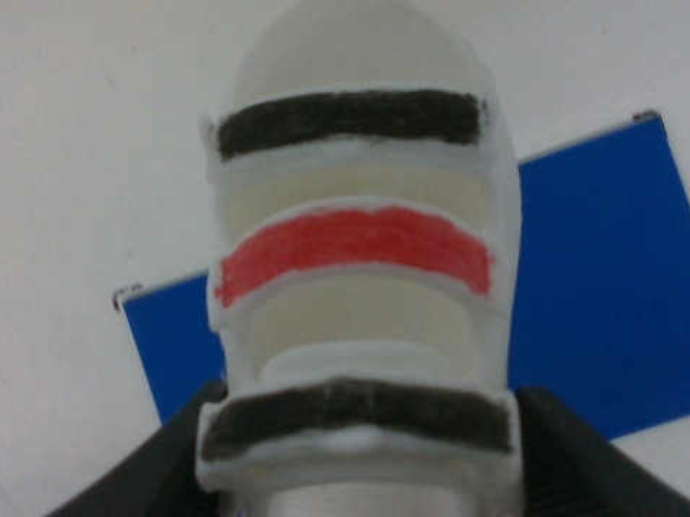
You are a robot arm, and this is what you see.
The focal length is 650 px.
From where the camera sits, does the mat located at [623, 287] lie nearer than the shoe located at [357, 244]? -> No.
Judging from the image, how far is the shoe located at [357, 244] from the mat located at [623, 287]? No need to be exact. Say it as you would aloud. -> One hundred fifty-six millimetres.
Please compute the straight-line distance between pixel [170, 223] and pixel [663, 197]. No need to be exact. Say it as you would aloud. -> One hundred sixty-five millimetres.
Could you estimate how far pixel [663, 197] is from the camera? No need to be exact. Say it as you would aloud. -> Two hundred twelve millimetres.
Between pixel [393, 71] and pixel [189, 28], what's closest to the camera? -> Pixel [393, 71].
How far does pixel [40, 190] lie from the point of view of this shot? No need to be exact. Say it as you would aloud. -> Two hundred thirty-four millimetres.
